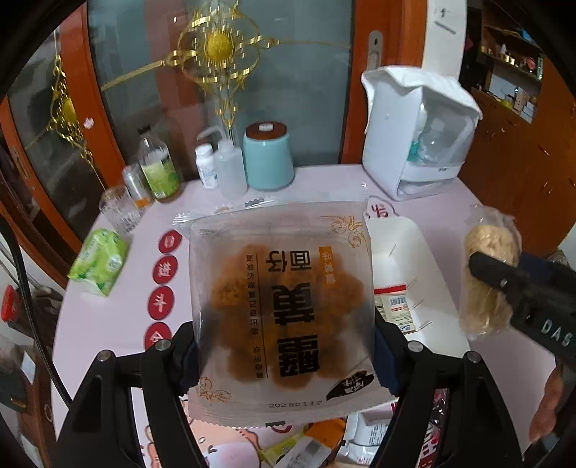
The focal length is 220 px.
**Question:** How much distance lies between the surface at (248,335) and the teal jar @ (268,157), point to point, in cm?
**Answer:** about 39.0 cm

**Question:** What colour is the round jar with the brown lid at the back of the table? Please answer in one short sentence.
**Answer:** The jar is teal.

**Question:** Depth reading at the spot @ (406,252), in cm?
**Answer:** about 31.6 cm

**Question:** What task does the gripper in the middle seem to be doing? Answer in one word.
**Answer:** Grasping

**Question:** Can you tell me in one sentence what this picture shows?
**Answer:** Black grippers reach over a cluttered table, with a large clear packet of brown food between the jaws of one, and bottles, a jar, a white tray and colourful packets around it.

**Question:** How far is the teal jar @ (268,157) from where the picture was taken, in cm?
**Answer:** about 41.0 cm

